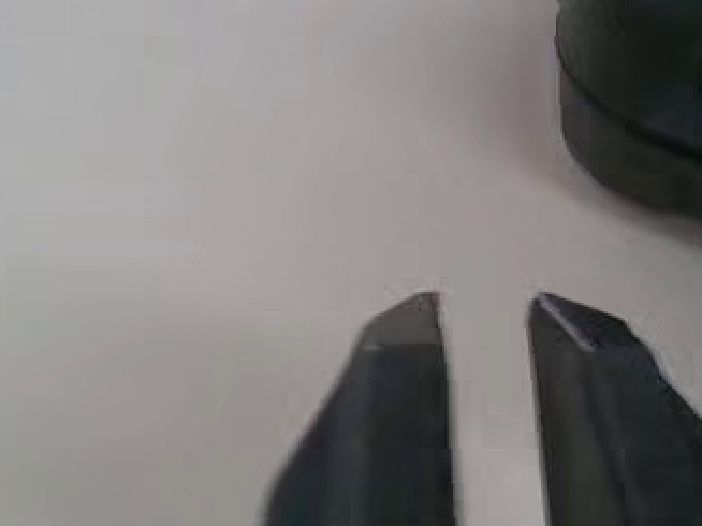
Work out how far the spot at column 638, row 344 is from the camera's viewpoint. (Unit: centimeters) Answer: 7.8 cm
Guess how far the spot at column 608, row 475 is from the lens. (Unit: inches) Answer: 2.5 in
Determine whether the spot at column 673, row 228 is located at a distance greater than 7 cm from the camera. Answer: yes
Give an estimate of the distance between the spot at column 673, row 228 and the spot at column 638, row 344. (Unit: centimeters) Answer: 9.8 cm
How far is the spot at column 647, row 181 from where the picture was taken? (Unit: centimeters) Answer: 16.2 cm
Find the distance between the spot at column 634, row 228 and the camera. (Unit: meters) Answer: 0.168 m
